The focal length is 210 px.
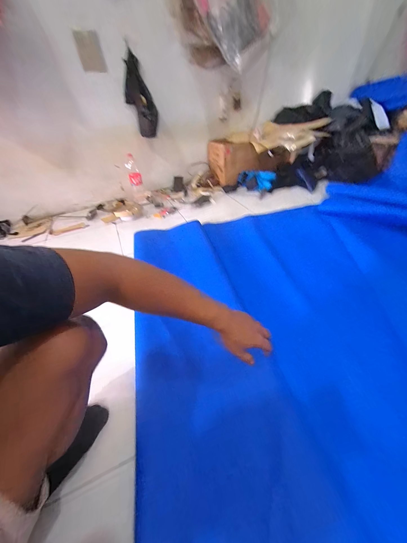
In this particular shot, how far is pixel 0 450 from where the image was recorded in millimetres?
235

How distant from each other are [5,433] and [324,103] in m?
2.21

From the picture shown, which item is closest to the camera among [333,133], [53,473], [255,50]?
[53,473]

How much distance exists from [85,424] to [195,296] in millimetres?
440

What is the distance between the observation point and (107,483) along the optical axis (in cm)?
43.7

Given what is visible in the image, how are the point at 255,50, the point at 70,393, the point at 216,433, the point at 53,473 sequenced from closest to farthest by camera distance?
the point at 70,393 → the point at 53,473 → the point at 216,433 → the point at 255,50

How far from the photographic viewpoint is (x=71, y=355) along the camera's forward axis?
0.26m

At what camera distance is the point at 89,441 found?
0.49m

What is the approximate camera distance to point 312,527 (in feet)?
1.84

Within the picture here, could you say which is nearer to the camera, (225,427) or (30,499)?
(30,499)

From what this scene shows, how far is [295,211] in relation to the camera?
1.18 metres

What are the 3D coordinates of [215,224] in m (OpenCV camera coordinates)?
(0.067, -0.272, 1.207)

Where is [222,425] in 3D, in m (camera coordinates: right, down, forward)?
(0.073, 0.592, 0.810)

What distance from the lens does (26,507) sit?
25.8 centimetres

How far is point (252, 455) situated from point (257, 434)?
0.06 m

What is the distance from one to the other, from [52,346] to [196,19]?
1.97 meters

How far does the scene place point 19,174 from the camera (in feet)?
4.08

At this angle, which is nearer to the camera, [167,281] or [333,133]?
[167,281]

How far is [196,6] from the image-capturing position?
1226mm

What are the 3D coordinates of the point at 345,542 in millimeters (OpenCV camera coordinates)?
(363, 693, 537)

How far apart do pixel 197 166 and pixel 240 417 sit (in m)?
1.64

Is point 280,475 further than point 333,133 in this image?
No

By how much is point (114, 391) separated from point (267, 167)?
167.4 centimetres
